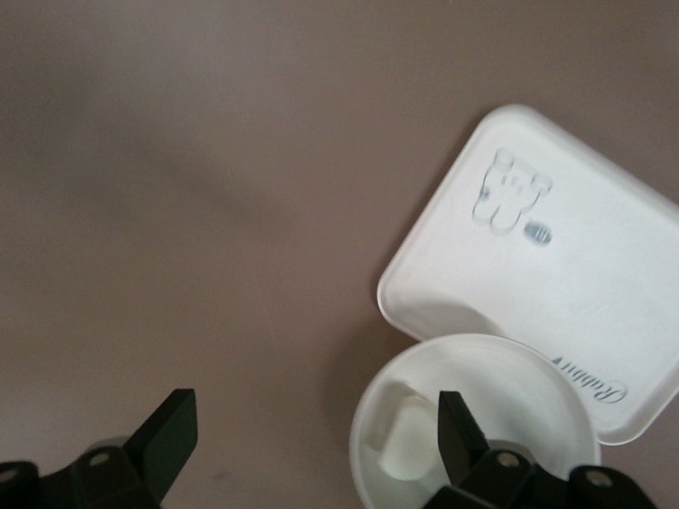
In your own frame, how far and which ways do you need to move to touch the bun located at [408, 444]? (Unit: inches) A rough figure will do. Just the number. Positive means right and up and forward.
[3, -5, 8]
